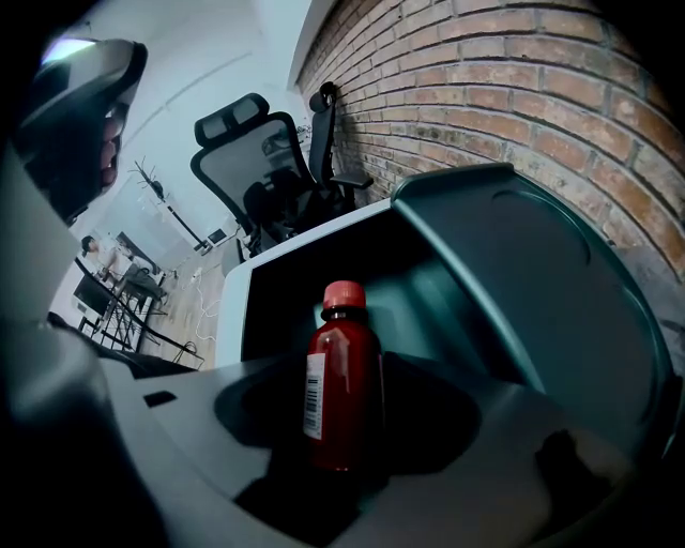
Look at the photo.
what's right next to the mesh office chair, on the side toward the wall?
another black chair
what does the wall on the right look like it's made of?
bricks
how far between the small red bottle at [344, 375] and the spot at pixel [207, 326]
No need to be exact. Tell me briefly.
1839 mm
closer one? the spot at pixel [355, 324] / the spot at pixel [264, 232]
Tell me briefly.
The spot at pixel [355, 324] is in front.
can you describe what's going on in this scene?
a dark red bottle with a pinkish-red cap and a white label is close to the camera, in front of an open bin-like container with a greenish lid. behind it are black office chairs by a brick wall. off to the left, a person is sitting in the background of a room with pale walls, with some equipment and cables around.
